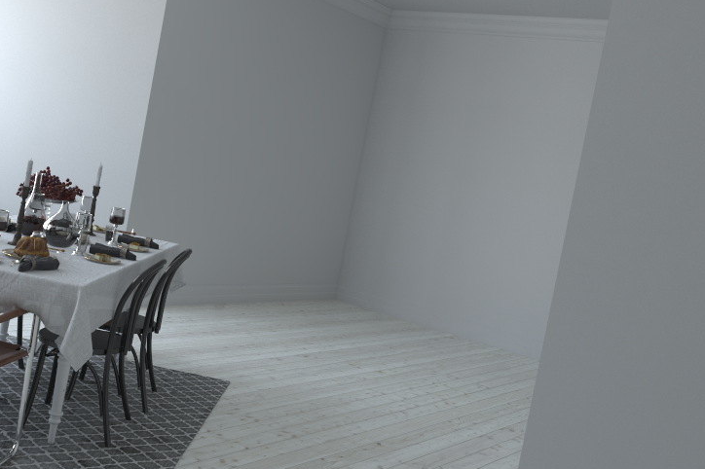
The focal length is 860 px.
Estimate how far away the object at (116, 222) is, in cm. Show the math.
Opposite edges: (118, 207), (115, 244)
Physical size ≈ 21.3 cm
Size in pixels = √((118 − 115)² + (244 − 207)²) = 37 px
Depth = focal length × physical size / size in pixels = 860 × 21.3 / 37 = 495.1 cm
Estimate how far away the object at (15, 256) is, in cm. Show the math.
Opposite edges: (1, 251), (52, 255)
Physical size ≈ 23.7 cm
Size in pixels = √((52 − 1)² + (255 − 251)²) = 51 px
Depth = focal length × physical size / size in pixels = 860 × 23.7 / 51 = 399.6 cm
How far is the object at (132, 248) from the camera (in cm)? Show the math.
Opposite edges: (117, 246), (150, 249)
Physical size ≈ 18.8 cm
Size in pixels = √((150 − 117)² + (249 − 246)²) = 33 px
Depth = focal length × physical size / size in pixels = 860 × 18.8 / 33 = 489.9 cm
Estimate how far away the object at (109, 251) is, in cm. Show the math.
Opposite edges: (88, 248), (136, 255)
Physical size ≈ 25.5 cm
Size in pixels = √((136 − 88)² + (255 − 248)²) = 49 px
Depth = focal length × physical size / size in pixels = 860 × 25.5 / 49 = 447.6 cm
